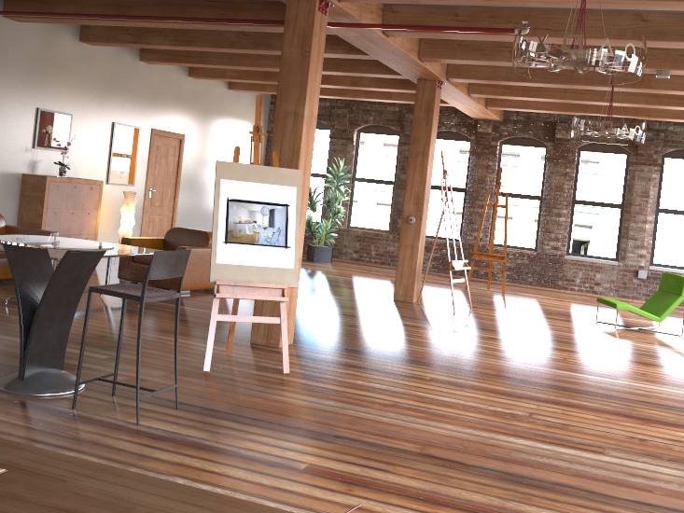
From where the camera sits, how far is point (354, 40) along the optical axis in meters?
8.89

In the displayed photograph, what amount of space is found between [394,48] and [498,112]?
6.52 metres

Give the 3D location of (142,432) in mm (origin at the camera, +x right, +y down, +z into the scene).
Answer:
(-1093, 959, 4617)

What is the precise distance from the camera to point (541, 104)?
13577 mm

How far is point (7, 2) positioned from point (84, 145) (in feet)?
8.00

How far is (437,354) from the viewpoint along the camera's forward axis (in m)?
7.82

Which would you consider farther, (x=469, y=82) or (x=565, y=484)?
(x=469, y=82)

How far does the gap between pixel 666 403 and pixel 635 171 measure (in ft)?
29.5

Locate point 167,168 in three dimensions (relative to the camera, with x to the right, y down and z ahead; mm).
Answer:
(-2976, -1506, 14063)

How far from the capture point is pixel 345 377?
21.3ft

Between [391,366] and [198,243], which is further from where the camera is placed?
[198,243]

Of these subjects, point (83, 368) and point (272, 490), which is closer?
point (272, 490)

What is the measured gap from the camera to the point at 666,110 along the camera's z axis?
12916mm

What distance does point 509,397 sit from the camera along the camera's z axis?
6.38 meters

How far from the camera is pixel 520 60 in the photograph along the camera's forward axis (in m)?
4.97

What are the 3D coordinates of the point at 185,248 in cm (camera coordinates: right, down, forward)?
(-186, -10, 986)

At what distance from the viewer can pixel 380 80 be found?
13008mm

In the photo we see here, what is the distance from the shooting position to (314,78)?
724cm

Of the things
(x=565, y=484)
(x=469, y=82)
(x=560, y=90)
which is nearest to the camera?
(x=565, y=484)

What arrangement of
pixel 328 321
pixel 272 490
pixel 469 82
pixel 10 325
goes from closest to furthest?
pixel 272 490
pixel 10 325
pixel 328 321
pixel 469 82

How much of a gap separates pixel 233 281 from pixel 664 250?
429 inches

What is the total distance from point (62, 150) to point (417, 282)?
207 inches

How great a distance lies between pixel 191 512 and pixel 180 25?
8.00m
